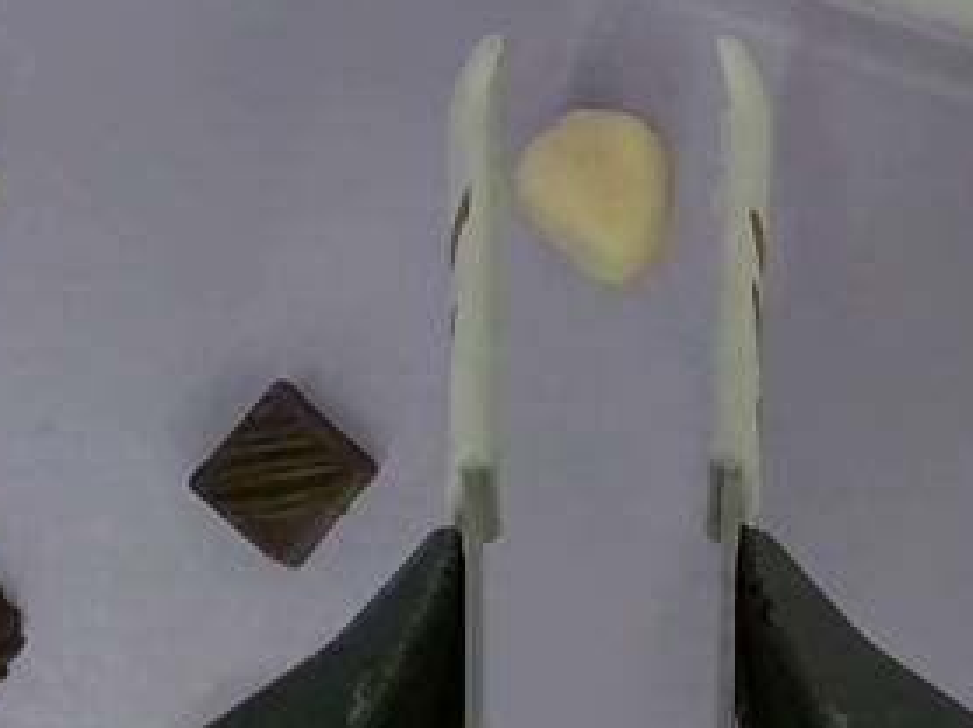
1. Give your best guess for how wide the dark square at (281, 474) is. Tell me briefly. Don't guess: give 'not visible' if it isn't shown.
Probably around 0.025 meters.
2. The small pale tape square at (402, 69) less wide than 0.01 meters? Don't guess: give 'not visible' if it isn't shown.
not visible
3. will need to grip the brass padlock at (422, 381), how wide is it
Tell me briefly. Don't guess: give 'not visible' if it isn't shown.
not visible
